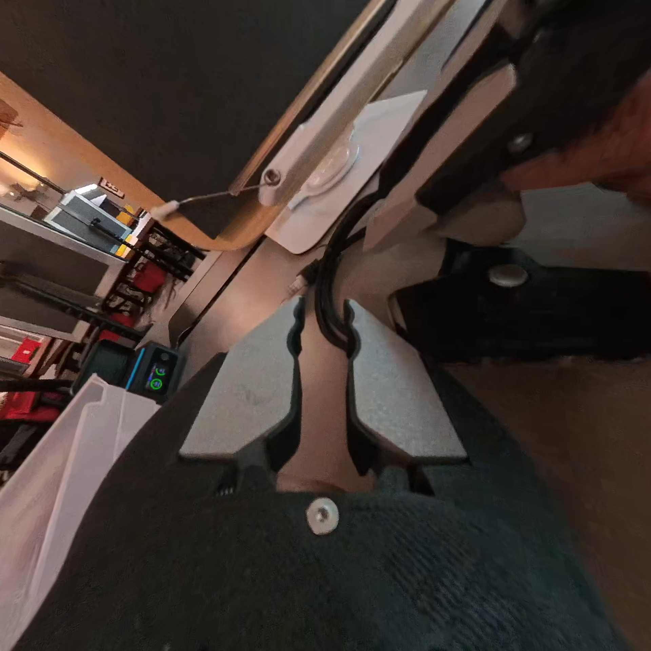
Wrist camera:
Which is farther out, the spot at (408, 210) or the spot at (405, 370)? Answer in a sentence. I think the spot at (408, 210).
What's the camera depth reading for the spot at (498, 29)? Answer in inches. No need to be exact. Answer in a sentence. The spot at (498, 29) sits about 4 inches away.
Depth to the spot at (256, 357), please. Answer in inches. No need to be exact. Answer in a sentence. The depth is 4 inches.
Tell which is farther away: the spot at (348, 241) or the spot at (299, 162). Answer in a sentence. That would be the spot at (348, 241).
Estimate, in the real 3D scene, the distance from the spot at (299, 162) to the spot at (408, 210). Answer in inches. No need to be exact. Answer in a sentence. I'd say 5 inches.
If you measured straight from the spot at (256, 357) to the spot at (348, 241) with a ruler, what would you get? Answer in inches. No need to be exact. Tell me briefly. 7 inches or so.
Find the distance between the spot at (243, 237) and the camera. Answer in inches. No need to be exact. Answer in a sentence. It's 9 inches away.
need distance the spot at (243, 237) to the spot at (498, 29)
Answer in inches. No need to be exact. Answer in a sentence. It's about 7 inches.
